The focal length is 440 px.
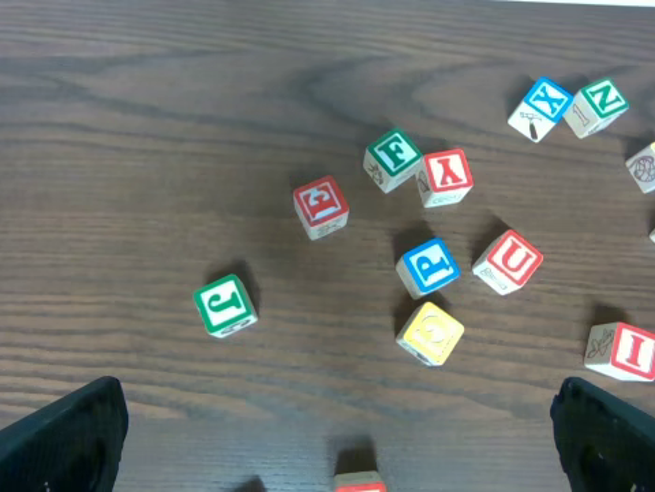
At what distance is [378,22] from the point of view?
1.257 ft

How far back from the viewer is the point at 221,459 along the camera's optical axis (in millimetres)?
288

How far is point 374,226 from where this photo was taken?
0.333 m

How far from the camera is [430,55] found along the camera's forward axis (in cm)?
37.5

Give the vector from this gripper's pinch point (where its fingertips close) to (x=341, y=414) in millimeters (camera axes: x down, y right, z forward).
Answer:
(79, 9, 201)

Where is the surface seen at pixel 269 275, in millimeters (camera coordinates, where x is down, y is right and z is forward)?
(21, -42, 321)

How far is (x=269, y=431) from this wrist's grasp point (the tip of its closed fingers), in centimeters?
22.0

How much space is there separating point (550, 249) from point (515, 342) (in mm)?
77

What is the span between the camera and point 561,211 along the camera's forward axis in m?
0.339

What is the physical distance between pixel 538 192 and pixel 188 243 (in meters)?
0.270

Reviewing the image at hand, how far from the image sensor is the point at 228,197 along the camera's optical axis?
0.337m

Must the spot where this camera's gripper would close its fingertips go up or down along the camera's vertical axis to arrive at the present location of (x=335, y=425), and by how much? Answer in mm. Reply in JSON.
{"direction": "down", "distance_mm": 86}

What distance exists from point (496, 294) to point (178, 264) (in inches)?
9.13

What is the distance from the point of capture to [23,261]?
12.62 inches

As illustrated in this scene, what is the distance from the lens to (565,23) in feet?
1.272

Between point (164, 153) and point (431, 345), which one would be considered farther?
point (164, 153)

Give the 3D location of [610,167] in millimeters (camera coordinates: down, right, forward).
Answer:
(-63, 228, 350)

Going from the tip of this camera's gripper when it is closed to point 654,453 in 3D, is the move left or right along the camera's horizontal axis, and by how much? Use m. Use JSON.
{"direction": "right", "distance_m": 0.047}

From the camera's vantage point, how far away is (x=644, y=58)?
38.0 cm

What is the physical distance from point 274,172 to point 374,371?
0.539 ft

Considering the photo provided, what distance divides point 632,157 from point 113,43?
1.420 feet

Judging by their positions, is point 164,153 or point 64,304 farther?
point 164,153

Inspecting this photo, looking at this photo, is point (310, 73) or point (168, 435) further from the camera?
point (310, 73)

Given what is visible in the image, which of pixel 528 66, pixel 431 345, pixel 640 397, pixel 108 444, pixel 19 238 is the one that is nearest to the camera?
pixel 108 444

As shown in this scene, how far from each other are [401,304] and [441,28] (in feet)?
0.804

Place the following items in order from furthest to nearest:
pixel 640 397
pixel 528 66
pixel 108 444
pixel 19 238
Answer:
pixel 528 66 > pixel 19 238 > pixel 640 397 > pixel 108 444

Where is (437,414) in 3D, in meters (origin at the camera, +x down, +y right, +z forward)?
(0.114, 0.074, 0.298)
